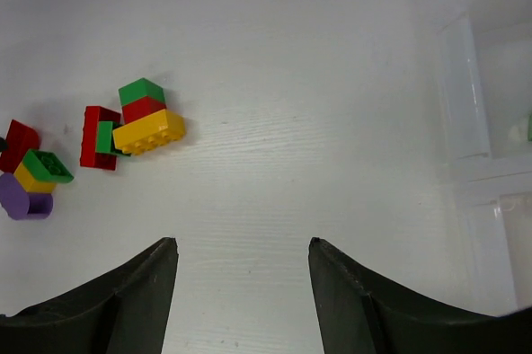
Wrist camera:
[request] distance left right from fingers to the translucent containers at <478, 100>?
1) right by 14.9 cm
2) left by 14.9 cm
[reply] 1
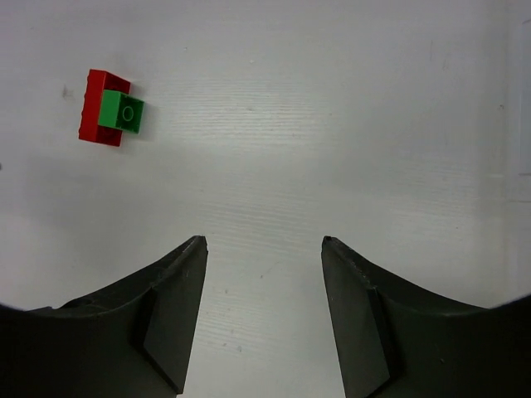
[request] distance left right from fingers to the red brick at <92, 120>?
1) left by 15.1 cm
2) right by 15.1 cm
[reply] 1
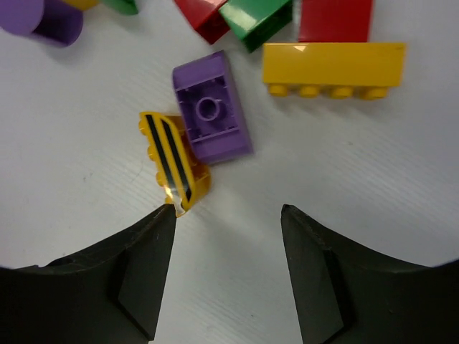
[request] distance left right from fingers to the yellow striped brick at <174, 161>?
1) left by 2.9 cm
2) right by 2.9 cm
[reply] 1
